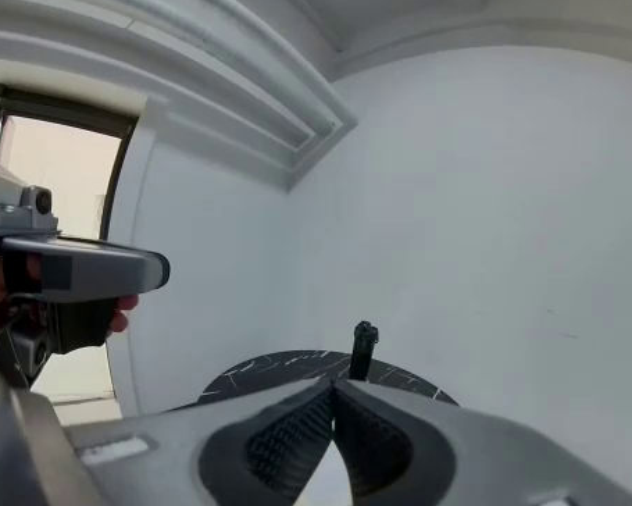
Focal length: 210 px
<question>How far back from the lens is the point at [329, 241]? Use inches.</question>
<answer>49.2</answer>
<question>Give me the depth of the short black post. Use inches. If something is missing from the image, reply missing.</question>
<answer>26.3</answer>
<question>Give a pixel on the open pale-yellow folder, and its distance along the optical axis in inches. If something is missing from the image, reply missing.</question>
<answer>missing</answer>
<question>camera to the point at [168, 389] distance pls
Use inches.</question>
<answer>35.7</answer>
